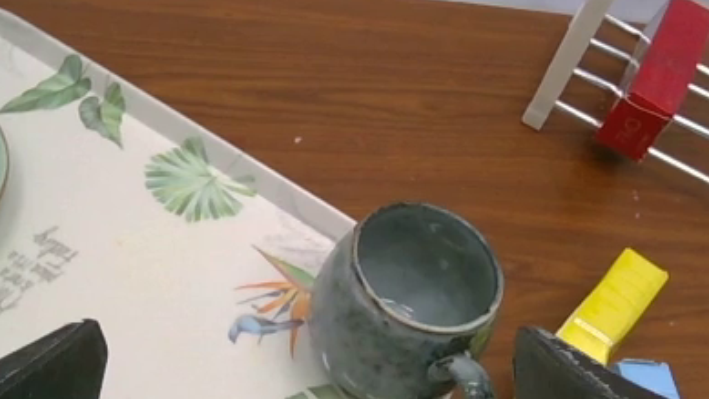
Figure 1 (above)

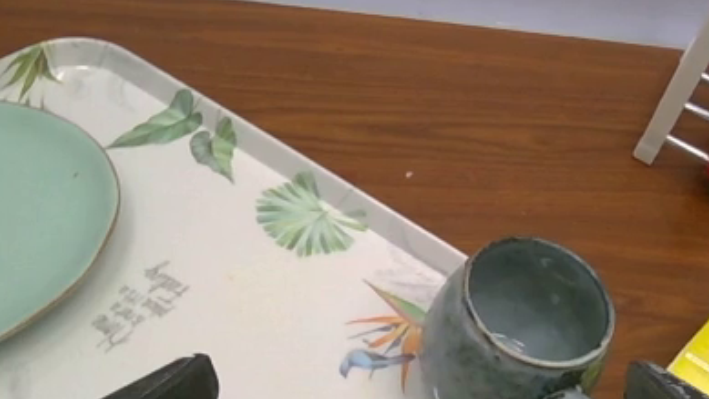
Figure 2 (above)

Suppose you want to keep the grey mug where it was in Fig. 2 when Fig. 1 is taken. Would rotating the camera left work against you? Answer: no
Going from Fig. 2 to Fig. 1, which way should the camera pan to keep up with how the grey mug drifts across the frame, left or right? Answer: left
